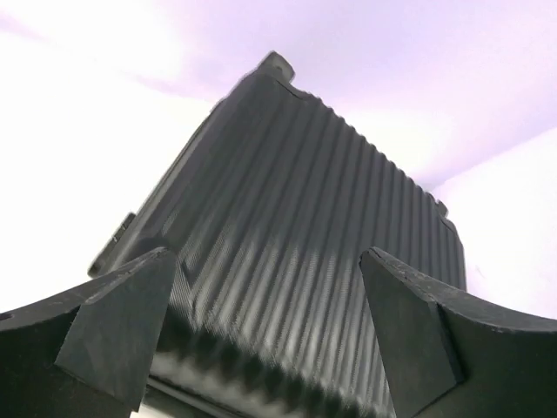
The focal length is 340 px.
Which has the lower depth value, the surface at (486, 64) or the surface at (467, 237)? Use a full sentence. The surface at (486, 64) and the surface at (467, 237) differ in depth, and the closer of them is the surface at (486, 64).
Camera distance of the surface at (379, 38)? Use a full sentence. The picture puts the surface at (379, 38) at a depth of 20.2 in.
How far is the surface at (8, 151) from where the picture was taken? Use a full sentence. The estimated depth of the surface at (8, 151) from the camera is 15.3 in.
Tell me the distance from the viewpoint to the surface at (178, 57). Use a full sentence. The camera is separated from the surface at (178, 57) by 20.0 in.
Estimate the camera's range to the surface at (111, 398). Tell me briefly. The scene depth at the surface at (111, 398) is 3.7 in.
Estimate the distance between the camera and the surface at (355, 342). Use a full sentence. The surface at (355, 342) appears at a camera distance of 12.0 in.
